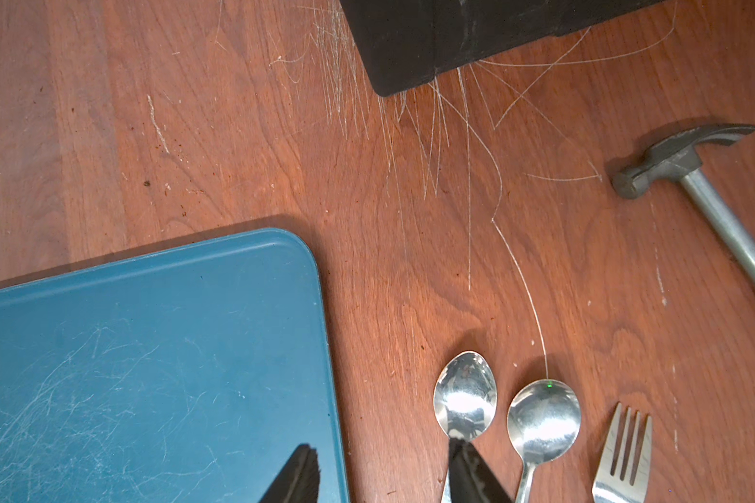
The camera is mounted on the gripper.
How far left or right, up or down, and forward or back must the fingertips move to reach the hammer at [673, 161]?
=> right 155 millimeters; up 63 millimeters; forward 124 millimeters
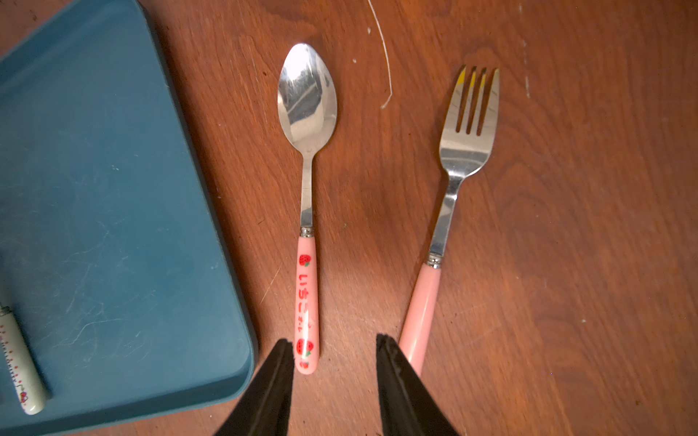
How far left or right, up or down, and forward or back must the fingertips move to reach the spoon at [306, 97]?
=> left 18 millimeters; up 81 millimeters; forward 81 millimeters
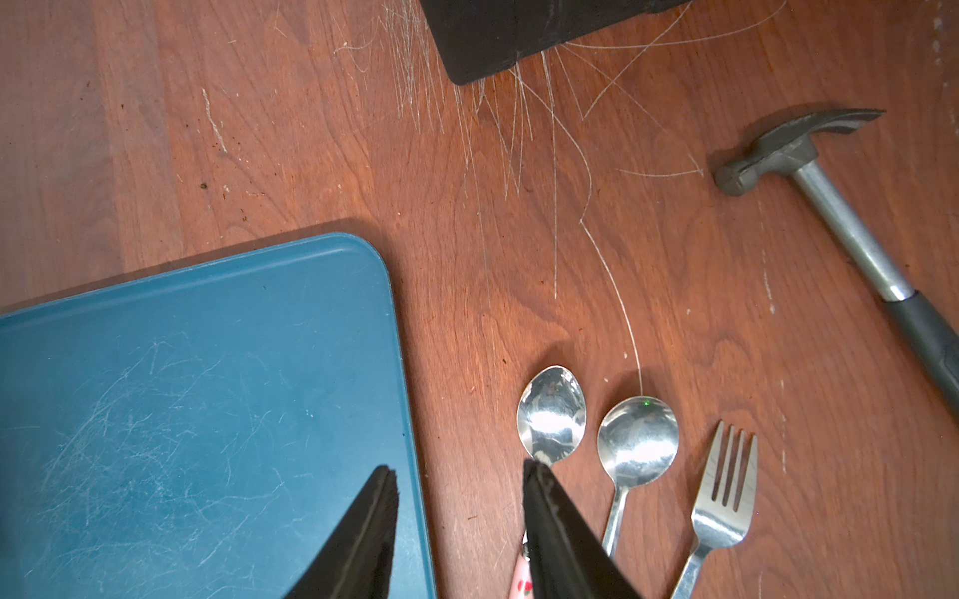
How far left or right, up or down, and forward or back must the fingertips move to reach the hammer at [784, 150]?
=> right 155 millimeters; up 73 millimeters; forward 114 millimeters
